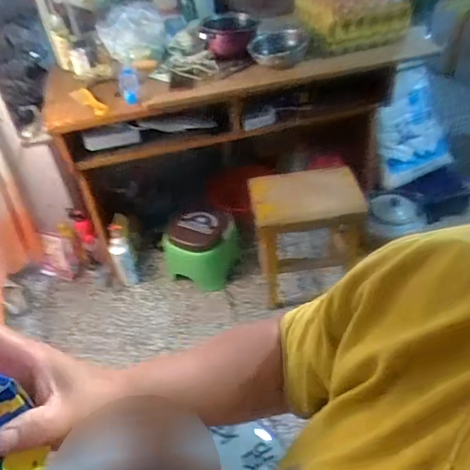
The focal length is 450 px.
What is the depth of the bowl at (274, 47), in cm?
158.3
